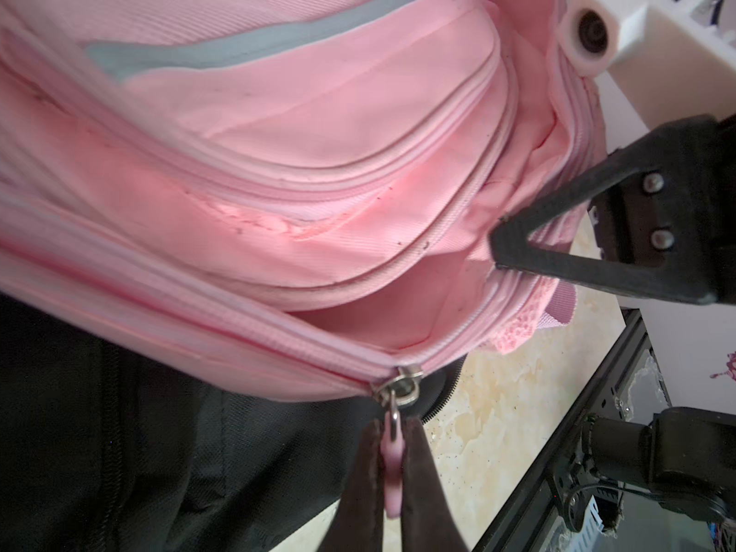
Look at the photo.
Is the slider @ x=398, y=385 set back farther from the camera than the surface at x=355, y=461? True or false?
True
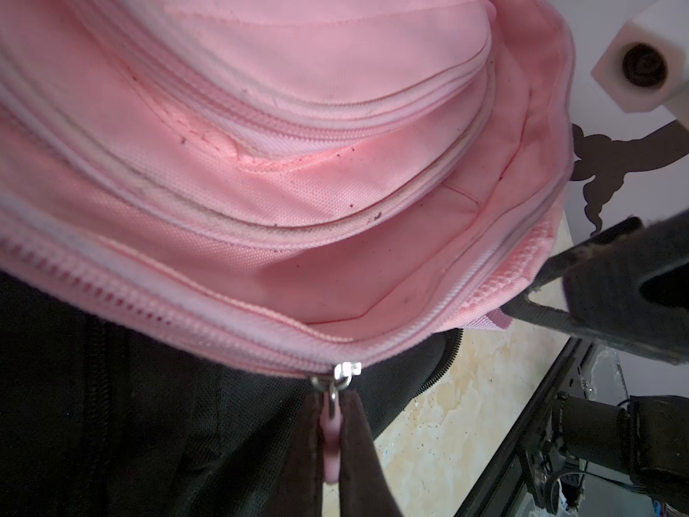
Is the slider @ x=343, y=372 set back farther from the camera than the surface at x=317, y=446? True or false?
True
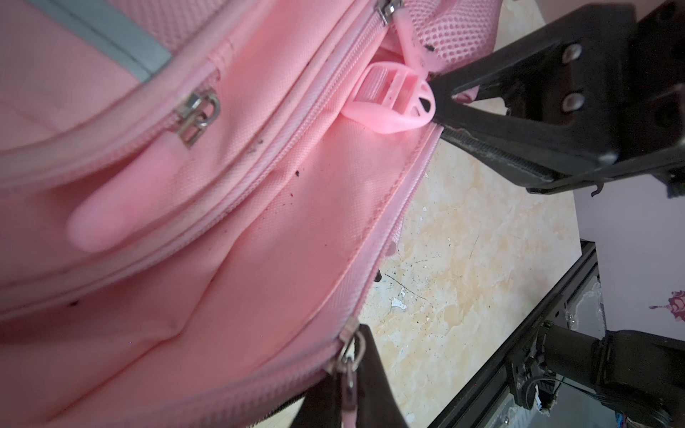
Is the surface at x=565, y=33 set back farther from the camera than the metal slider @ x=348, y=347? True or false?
True
